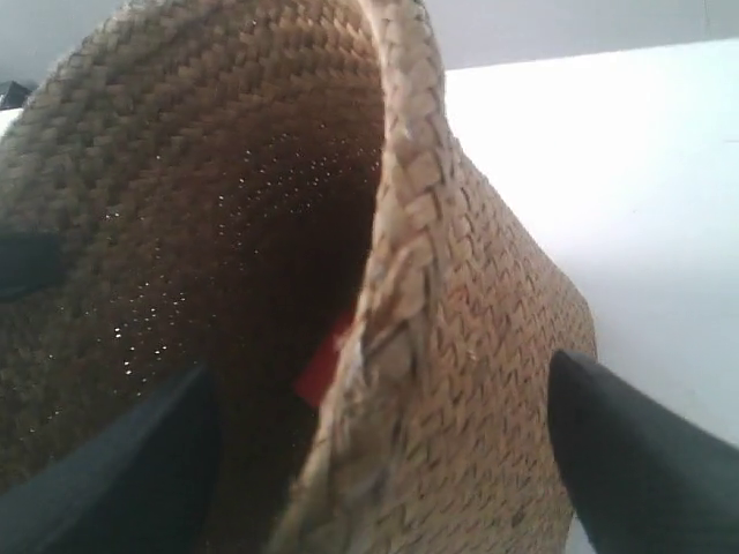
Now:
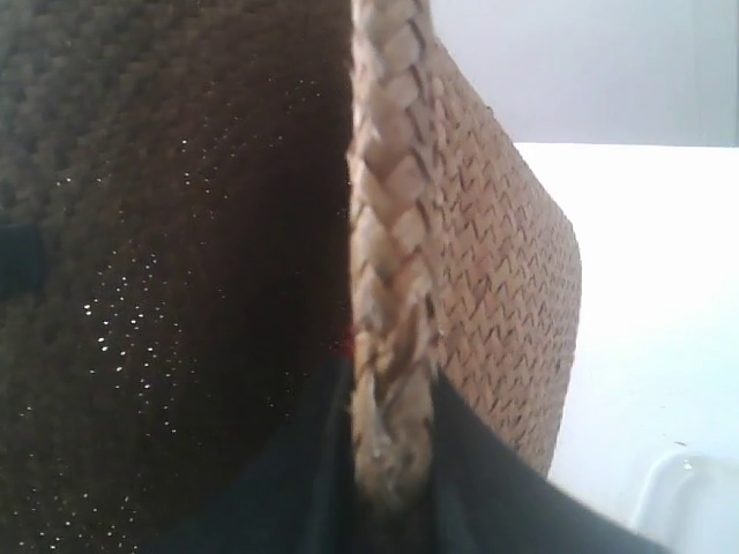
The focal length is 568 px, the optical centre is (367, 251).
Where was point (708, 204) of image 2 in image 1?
[726, 112]
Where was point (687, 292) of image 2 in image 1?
[707, 238]
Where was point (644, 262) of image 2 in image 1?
[645, 202]
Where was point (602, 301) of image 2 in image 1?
[592, 262]
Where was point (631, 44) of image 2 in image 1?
out of view
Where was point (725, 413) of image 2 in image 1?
out of view
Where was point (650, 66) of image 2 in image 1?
out of view
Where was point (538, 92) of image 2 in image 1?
out of view
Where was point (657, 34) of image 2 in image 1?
out of view
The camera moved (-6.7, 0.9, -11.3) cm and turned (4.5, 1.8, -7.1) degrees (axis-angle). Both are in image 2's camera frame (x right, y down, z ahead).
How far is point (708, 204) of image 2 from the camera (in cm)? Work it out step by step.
Match in image 1: (726, 112)
Lens distortion: small
Without the rotation = (726, 112) rotated by (-4.5, -1.8, 7.1) degrees = (708, 203)
Parallax in y = 203 - 204 = -1 px, too small to triangulate
Depth ≈ 45.4 cm
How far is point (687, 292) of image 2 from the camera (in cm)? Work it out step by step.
Match in image 1: (707, 238)
Lens distortion: small
Without the rotation = (707, 238) rotated by (-4.5, -1.8, 7.1) degrees = (681, 323)
Parallax in y = 323 - 292 = 31 px
Pixels from centre = 323 - 251 = 72 px
Depth = (focal length * move down - pixels from centre * move ahead) / parallax = (568 * 0.9 - 72 * (-11.3)) / 31 = (511.2 - (-813.6)) / 31 = 1324.8 / 31 = 42.7 cm
